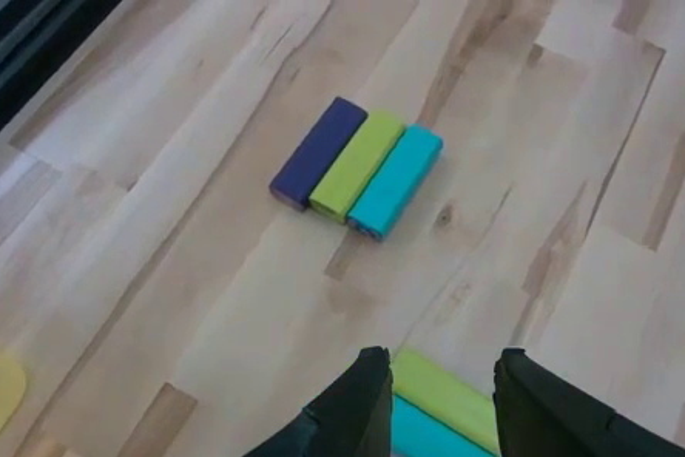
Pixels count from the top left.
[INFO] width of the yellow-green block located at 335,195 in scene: 1 in
